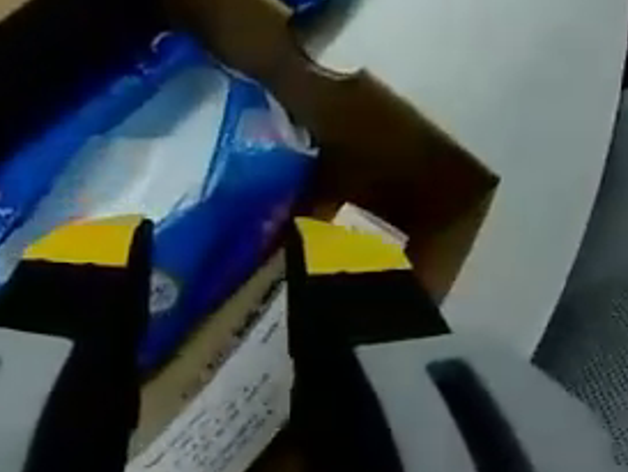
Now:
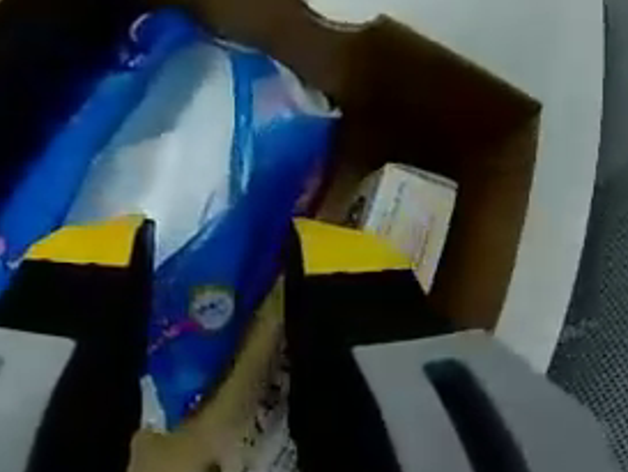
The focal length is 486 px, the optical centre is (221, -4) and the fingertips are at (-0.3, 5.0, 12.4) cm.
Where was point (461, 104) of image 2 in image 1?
[423, 165]
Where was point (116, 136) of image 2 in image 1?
[114, 129]
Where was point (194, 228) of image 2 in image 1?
[161, 220]
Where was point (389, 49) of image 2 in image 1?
[365, 101]
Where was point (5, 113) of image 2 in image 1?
[23, 89]
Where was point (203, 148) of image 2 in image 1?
[187, 156]
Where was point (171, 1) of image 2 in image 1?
[190, 25]
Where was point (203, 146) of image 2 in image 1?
[188, 154]
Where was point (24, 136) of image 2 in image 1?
[34, 112]
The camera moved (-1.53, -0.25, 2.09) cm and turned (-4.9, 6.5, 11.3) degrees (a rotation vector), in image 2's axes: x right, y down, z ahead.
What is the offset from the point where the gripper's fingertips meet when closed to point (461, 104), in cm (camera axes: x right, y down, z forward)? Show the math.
In image 1: (423, 165)
Lens distortion: large, but it mostly cancels out here
Without the rotation = (423, 165) rotated by (4.9, -6.5, -11.3) degrees = (381, 79)
Disparity in x = 381 - 461 = -80 px
Pixels from centre = 381 - 221 = 160 px
Depth = (focal length · move right - pixels from centre · move ahead) / disparity = (486 · (-1.53) - 160 · 2.09) / (-80) = (-743.58 - 334.4) / (-80) = -1077.98 / (-80) = 13.5 cm
Right of the camera ≈ 7.4 cm
Down from the camera ≈ 3.3 cm
From the fingertips = (right, down, depth) - fingertips = (7.4, 3.3, 13.5) - (-0.3, 5.0, 12.4) = (7.7, -1.7, 1.1) cm
If I closed now, would that point be between the fingertips? no
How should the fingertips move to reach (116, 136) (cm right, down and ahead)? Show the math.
In image 1: (114, 129)
Lens distortion: small
Without the rotation = (114, 129) rotated by (4.9, -6.5, -11.3) degrees = (82, 112)
Disparity in x = 82 - 116 = -34 px
Pixels from centre = 82 - 221 = -139 px
Depth = (focal length · move right - pixels from centre · move ahead) / disparity = (486 · (-1.53) - (-139) · 2.09) / (-34) = (-743.58 - (-290.51)) / (-34) = -453.07 / (-34) = 13.3 cm
Right of the camera ≈ -3.0 cm
Down from the camera ≈ 4.0 cm
From the fingertips = (right, down, depth) - fingertips = (-3.0, 4.0, 13.3) - (-0.3, 5.0, 12.4) = (-2.7, -1.0, 0.9) cm
If I closed now, would that point be between the fingertips? maybe
